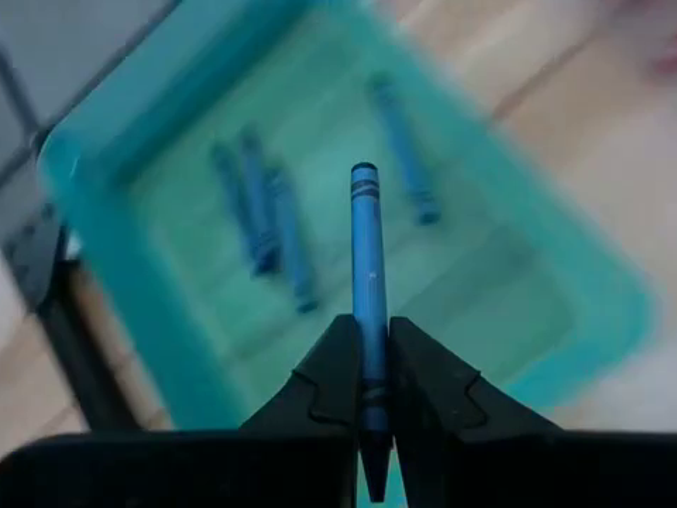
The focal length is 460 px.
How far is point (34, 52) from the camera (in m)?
1.627
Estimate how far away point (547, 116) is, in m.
0.233
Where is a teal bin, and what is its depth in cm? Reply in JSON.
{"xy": [554, 254], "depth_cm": 22.2}
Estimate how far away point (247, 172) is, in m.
0.281
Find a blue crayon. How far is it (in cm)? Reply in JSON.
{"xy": [366, 282], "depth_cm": 10.6}
